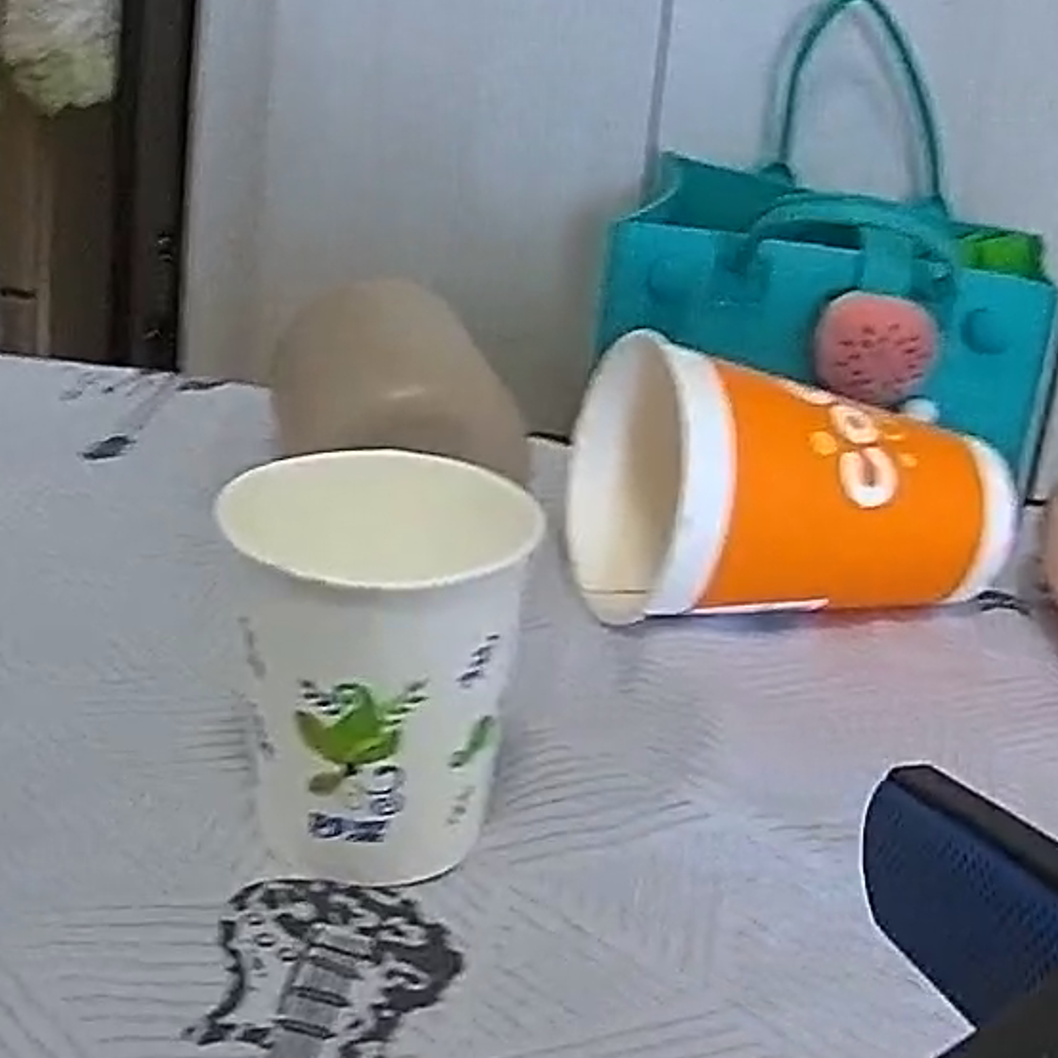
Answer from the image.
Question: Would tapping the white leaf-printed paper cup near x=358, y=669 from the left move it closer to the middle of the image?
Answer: yes

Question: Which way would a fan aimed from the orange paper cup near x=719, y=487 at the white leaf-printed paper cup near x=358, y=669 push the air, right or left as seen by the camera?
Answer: left

